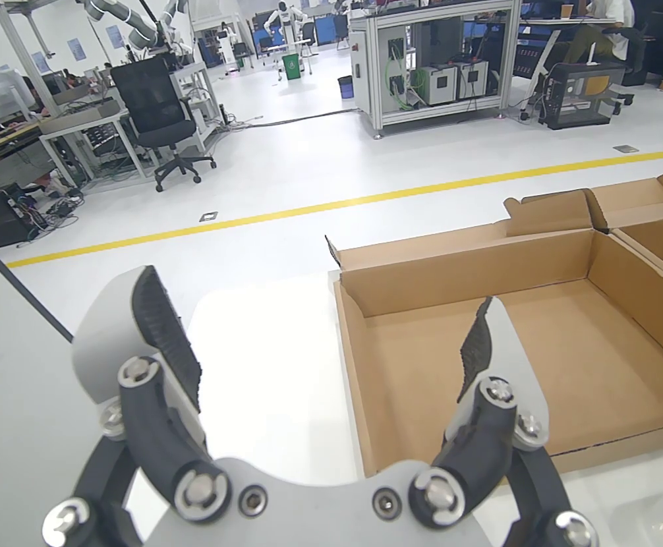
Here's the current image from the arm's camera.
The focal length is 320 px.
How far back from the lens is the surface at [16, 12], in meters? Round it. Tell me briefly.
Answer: Roughly 3.1 m from the viewpoint.
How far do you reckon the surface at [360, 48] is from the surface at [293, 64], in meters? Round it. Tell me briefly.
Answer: Approximately 3.9 m.
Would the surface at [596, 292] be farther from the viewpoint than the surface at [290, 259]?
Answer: no
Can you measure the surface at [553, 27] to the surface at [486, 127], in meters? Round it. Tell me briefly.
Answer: Best guess: 0.9 m.
